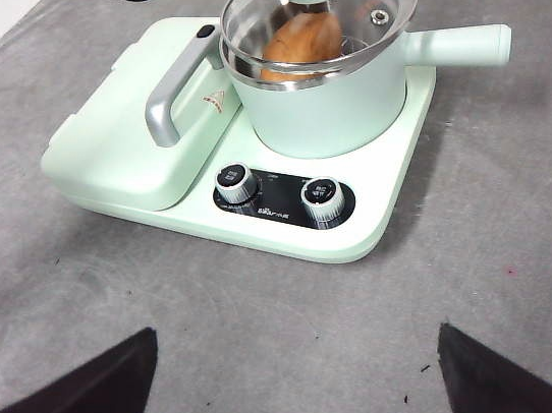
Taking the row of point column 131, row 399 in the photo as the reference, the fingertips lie above it.
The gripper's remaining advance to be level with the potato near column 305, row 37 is 30 cm.
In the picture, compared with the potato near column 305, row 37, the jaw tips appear lower.
